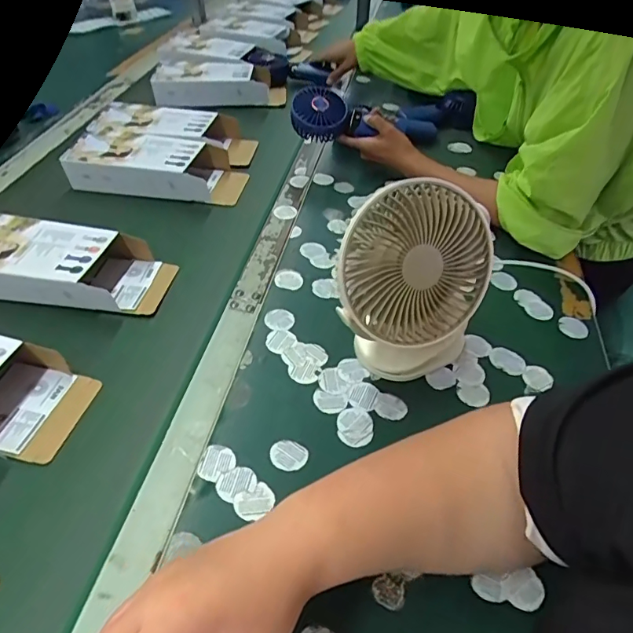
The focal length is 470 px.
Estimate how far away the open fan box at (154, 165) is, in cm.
69.7
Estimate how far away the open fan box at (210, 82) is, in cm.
88.2
